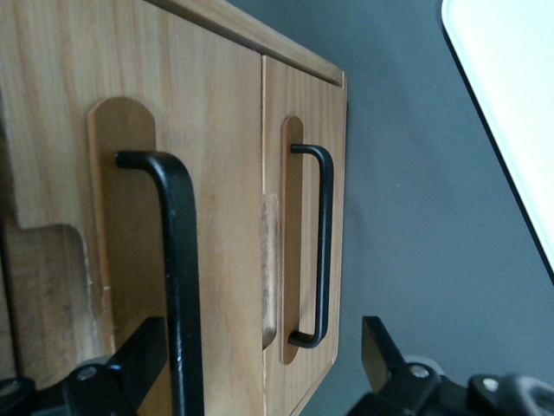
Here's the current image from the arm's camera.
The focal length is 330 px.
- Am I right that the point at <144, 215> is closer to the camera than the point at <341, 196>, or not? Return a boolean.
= True
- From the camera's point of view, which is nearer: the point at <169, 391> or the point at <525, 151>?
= point at <169, 391>
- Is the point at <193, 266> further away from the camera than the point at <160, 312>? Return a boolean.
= False
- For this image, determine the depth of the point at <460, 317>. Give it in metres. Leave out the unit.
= 0.346
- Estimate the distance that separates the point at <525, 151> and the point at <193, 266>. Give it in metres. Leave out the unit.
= 0.307
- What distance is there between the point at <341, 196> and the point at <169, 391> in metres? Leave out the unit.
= 0.275
